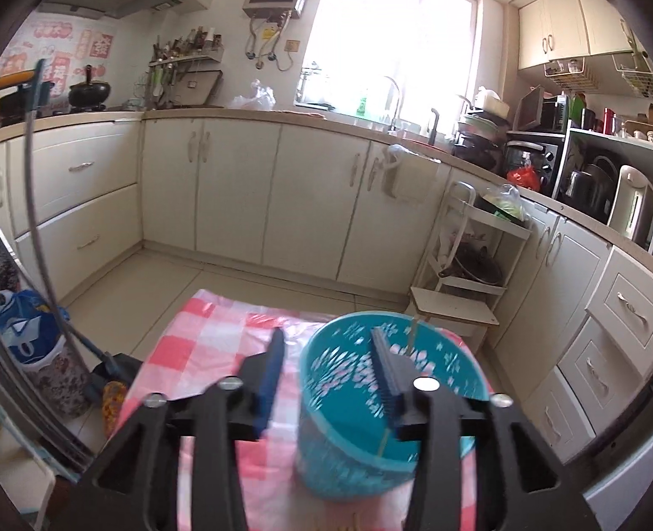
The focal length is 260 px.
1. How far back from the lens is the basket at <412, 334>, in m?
0.200
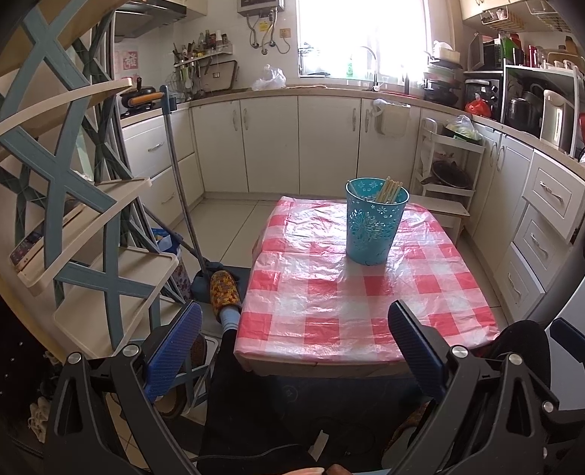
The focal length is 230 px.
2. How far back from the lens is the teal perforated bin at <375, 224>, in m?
0.418
